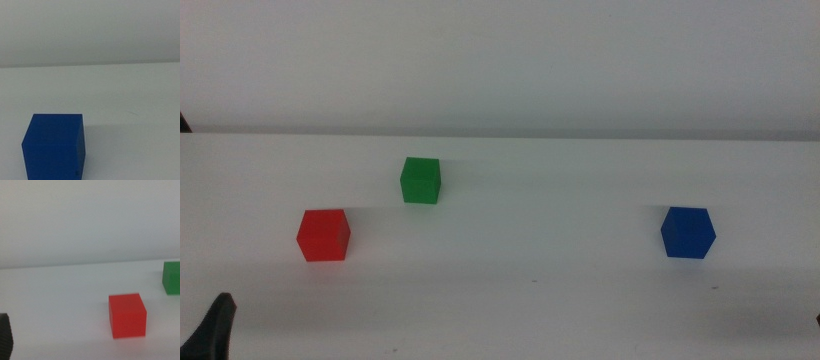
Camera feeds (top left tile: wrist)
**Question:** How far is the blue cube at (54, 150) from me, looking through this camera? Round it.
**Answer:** Relative to the camera, the blue cube at (54, 150) sits at a depth of 34 cm.

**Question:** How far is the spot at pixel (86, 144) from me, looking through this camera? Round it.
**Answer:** Relative to the camera, the spot at pixel (86, 144) sits at a depth of 42 cm.

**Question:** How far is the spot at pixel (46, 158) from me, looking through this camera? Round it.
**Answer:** Relative to the camera, the spot at pixel (46, 158) sits at a depth of 35 cm.

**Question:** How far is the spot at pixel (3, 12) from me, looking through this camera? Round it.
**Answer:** Relative to the camera, the spot at pixel (3, 12) sits at a depth of 62 cm.

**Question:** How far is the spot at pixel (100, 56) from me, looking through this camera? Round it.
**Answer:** Relative to the camera, the spot at pixel (100, 56) sits at a depth of 66 cm.

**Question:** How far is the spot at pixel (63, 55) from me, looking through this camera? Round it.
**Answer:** Relative to the camera, the spot at pixel (63, 55) sits at a depth of 66 cm.

